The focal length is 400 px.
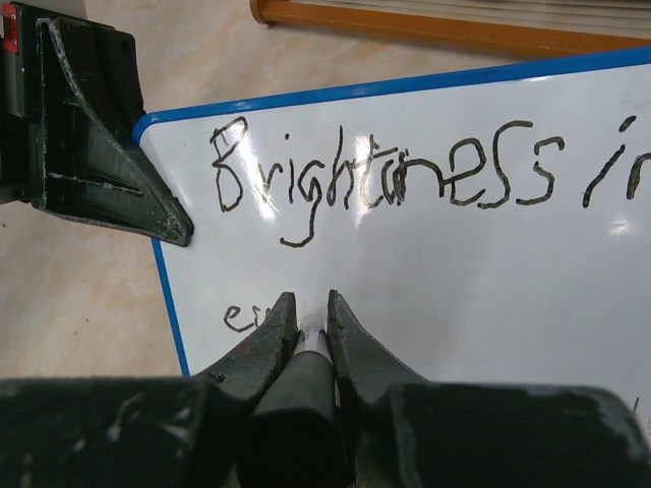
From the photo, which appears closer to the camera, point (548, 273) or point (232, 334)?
point (548, 273)

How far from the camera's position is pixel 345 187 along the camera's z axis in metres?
0.187

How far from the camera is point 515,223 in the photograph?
16.7 cm

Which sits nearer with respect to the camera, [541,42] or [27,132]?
[27,132]

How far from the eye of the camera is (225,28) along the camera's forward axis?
47.6cm

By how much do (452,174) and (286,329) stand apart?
10.2 centimetres

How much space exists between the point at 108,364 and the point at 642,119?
39.7 centimetres

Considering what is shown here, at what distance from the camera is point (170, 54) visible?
0.494m

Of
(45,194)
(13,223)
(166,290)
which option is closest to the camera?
(45,194)

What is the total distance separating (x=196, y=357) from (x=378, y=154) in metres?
0.172

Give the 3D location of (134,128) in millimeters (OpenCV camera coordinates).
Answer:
(-104, -65, 216)

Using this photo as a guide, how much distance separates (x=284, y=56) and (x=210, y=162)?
270mm

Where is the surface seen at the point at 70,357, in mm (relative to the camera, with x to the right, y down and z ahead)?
(-235, 102, 364)

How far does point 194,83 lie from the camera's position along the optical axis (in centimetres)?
45.6

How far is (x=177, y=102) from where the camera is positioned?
454mm

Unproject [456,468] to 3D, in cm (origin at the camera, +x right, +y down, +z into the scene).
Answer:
(1.1, 1.8, 3.2)

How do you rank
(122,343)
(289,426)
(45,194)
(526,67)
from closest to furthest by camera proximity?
(289,426) < (526,67) < (45,194) < (122,343)

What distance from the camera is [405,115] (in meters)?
0.168

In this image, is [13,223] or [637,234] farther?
[13,223]

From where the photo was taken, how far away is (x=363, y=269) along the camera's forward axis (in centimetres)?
19.7

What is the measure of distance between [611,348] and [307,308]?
141mm

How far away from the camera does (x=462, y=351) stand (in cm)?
19.2

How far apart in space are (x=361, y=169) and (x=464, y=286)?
7.1cm
